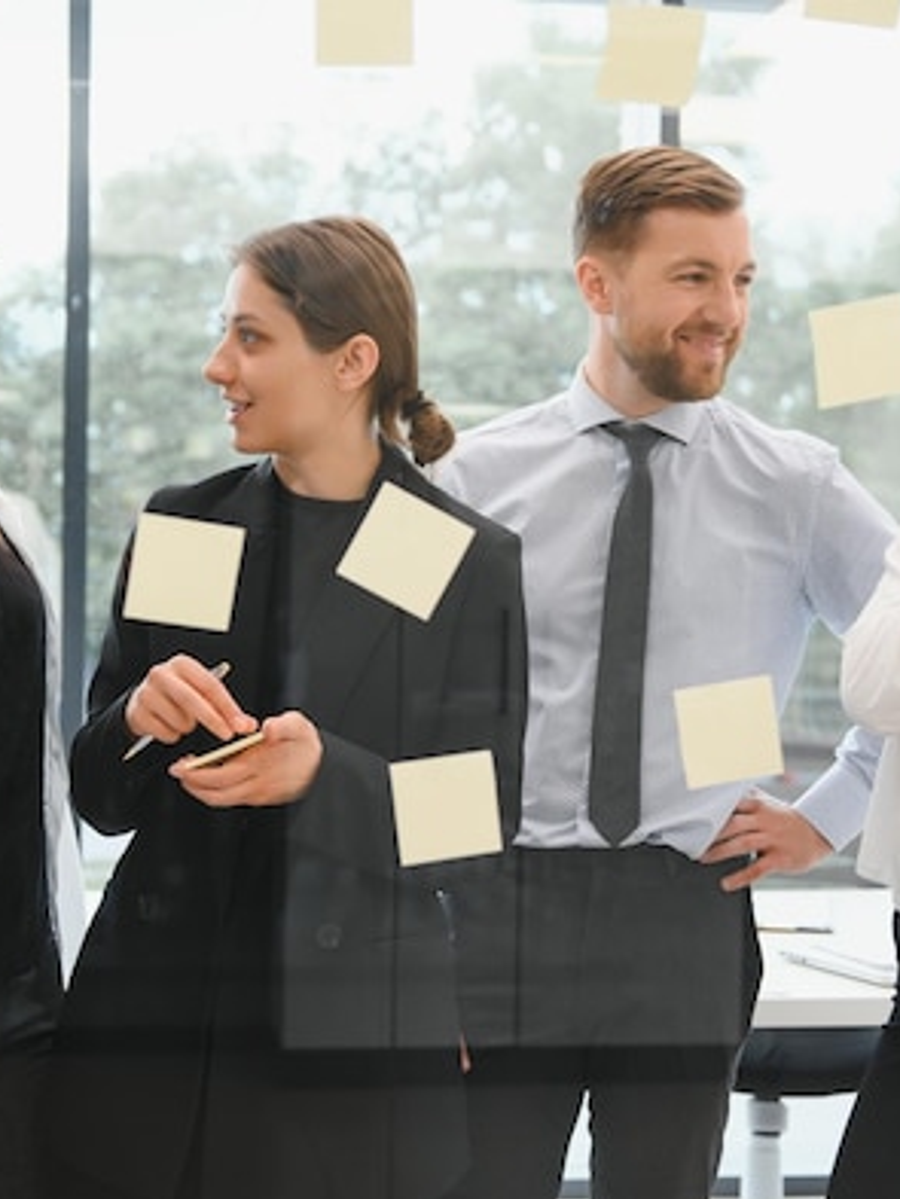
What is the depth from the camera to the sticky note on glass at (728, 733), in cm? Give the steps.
Opposite edges: (723, 681), (736, 783)
Real size across the line of sight ≈ 11.9 cm
Size in the image = √((736 - 723)² + (783 - 681)²) = 103 px
Focal length ≈ 1900 px
Depth = focal length × real size / size in the image = 1900 × 11.9 / 103 = 219.5 cm
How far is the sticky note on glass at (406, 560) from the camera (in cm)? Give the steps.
Opposite edges: (430, 503), (379, 600)
Real size across the line of sight ≈ 11.9 cm
Size in the image = √((430 - 379)² + (600 - 503)²) = 110 px
Depth = focal length × real size / size in the image = 1900 × 11.9 / 110 = 205.5 cm
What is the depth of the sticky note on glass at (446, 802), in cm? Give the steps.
Opposite edges: (440, 755), (453, 861)
Real size across the line of sight ≈ 11.8 cm
Size in the image = √((453 - 440)² + (861 - 755)²) = 107 px
Depth = focal length × real size / size in the image = 1900 × 11.8 / 107 = 209.5 cm
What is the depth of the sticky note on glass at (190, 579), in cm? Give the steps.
Opposite edges: (127, 564), (237, 582)
Real size across the line of sight ≈ 12.2 cm
Size in the image = √((237 - 127)² + (582 - 564)²) = 111 px
Depth = focal length × real size / size in the image = 1900 × 12.2 / 111 = 208.8 cm
